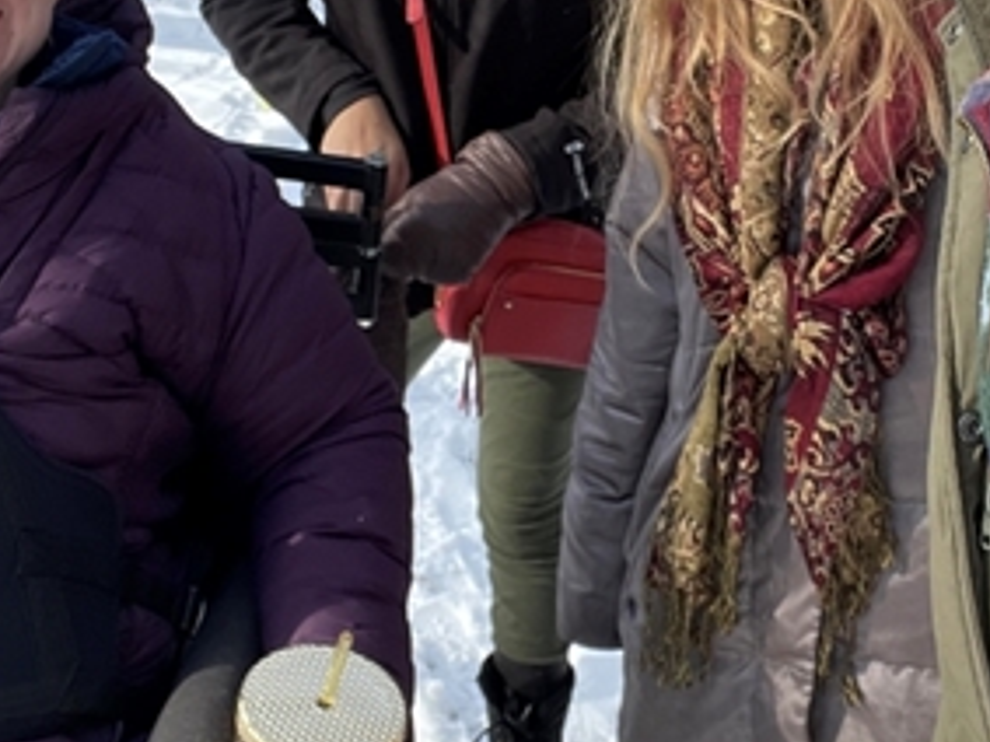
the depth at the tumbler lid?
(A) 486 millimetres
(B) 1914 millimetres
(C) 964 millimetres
C
